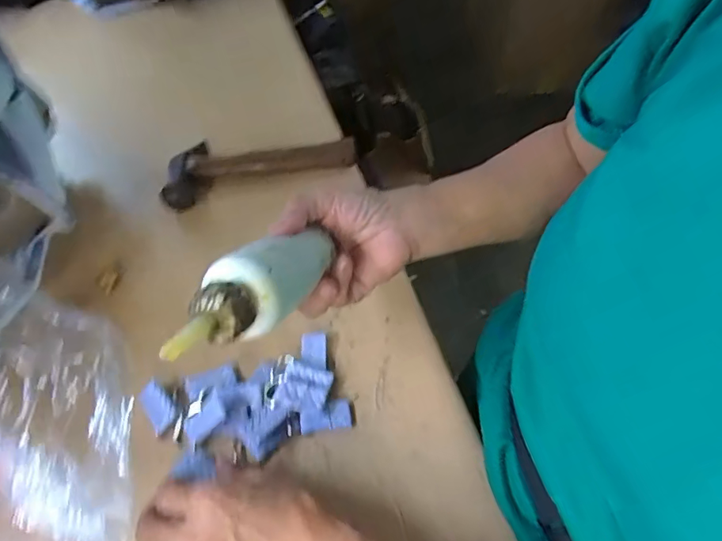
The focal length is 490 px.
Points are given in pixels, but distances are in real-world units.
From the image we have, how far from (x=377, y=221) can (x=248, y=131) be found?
32.44 inches

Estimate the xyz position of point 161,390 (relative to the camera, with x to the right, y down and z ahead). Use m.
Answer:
(-0.151, 0.091, 0.368)

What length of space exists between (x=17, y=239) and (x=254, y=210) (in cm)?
20.6

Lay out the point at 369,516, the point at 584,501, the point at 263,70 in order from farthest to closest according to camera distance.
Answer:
1. the point at 263,70
2. the point at 369,516
3. the point at 584,501

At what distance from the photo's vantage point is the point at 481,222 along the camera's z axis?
0.345 metres

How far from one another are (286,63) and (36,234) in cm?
67.8

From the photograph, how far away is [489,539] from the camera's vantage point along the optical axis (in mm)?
310

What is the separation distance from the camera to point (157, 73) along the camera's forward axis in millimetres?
855

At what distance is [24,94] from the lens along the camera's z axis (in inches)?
16.88

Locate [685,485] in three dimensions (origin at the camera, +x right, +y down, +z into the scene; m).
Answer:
(0.137, 0.091, 0.205)

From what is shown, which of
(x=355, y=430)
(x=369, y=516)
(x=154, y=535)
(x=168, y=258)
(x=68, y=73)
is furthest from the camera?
(x=68, y=73)

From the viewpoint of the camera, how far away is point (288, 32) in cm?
90.2

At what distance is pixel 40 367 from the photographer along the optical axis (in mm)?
323

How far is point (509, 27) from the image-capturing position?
5.487 ft

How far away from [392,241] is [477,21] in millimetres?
1619

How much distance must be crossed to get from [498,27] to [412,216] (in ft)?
5.310

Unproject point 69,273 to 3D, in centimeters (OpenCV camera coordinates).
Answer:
(-26.5, 0.3, 44.1)

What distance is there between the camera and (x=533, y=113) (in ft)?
5.048

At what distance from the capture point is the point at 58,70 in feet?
2.602

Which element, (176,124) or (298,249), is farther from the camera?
(176,124)

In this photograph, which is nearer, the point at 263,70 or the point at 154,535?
the point at 154,535

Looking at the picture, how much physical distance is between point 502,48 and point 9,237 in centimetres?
171.9
